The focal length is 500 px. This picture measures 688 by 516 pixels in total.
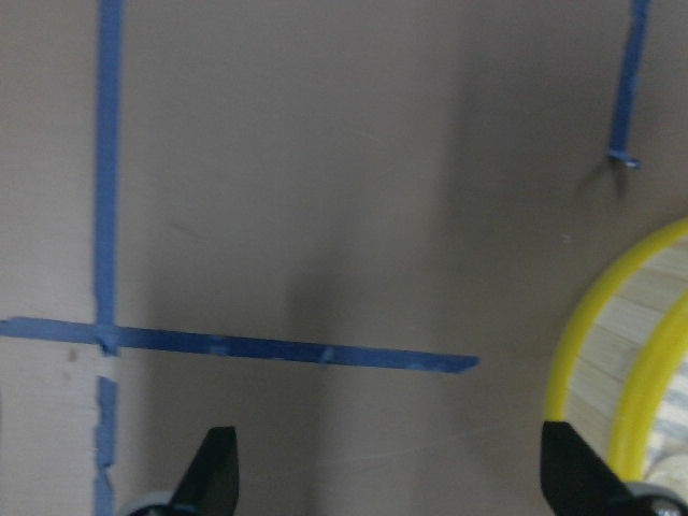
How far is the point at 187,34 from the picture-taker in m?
0.221

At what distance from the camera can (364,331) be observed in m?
0.250

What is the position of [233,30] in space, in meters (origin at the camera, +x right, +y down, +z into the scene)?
(-0.052, -0.102, 0.223)

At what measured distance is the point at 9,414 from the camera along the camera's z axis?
0.776 feet

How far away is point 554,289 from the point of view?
0.840 feet

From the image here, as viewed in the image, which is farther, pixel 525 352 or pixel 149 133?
pixel 525 352

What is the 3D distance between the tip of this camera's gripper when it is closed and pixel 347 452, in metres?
0.108

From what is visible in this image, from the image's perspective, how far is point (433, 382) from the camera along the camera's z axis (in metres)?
0.258

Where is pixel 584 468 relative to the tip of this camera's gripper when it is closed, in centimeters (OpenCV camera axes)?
(4.5, -0.7, -4.1)

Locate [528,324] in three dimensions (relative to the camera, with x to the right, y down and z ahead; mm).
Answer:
(93, 35, 257)

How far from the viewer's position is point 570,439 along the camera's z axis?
0.435ft

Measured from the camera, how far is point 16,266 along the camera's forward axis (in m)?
0.228

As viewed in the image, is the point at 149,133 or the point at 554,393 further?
the point at 554,393

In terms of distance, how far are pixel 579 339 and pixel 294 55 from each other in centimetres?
20.2

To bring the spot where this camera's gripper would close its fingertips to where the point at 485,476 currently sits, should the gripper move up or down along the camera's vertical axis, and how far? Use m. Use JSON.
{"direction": "down", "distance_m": 0.061}

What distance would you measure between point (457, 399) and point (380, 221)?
10.2 cm

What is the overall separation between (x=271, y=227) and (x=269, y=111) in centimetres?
5.4

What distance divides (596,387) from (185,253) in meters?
0.223

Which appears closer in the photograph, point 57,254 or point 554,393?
point 57,254

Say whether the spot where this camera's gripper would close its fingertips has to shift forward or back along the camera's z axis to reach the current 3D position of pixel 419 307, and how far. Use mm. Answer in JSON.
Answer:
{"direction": "forward", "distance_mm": 90}

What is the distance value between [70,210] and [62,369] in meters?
0.076

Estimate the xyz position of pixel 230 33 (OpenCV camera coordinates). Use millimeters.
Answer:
(-53, -100, 223)

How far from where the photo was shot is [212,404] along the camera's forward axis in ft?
0.813

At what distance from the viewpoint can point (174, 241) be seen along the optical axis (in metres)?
0.234
